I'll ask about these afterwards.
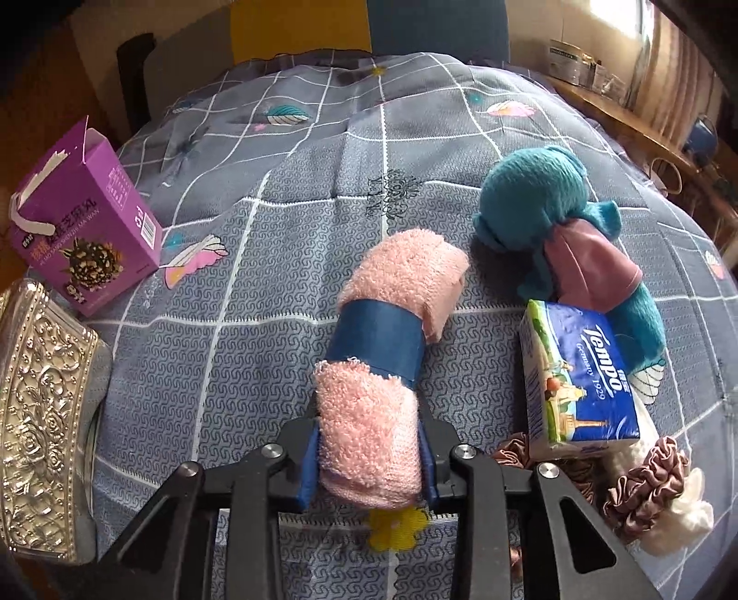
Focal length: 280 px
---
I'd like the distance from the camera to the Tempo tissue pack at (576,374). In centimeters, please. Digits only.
9.2
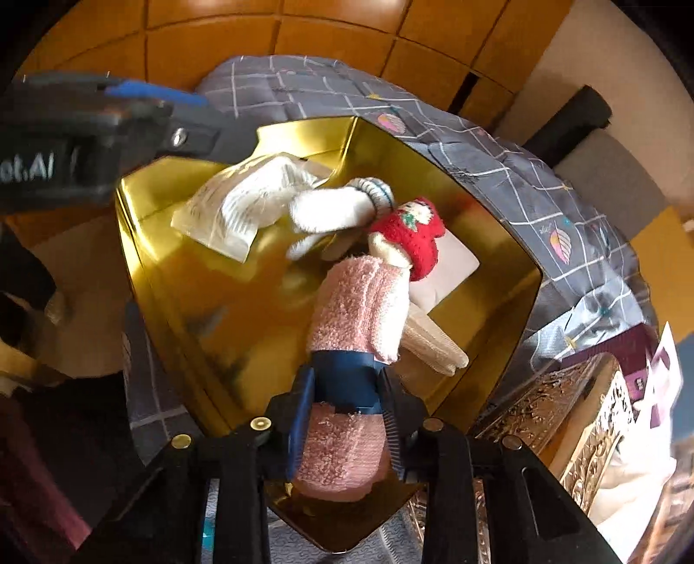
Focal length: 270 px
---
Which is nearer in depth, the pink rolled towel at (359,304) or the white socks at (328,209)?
pink rolled towel
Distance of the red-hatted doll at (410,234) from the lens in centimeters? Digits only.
16.1
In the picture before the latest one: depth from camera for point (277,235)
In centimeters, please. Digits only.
18.9
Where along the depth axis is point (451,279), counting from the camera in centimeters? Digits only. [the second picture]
20.9
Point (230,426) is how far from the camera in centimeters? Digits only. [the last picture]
13.5
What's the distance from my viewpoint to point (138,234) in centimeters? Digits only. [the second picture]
17.4
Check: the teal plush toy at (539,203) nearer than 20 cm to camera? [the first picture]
yep
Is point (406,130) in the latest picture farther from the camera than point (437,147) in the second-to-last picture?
yep
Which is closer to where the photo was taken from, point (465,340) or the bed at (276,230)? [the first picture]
point (465,340)
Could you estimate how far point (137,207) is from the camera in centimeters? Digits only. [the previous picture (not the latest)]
16.2
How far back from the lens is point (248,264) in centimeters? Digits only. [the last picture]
19.0
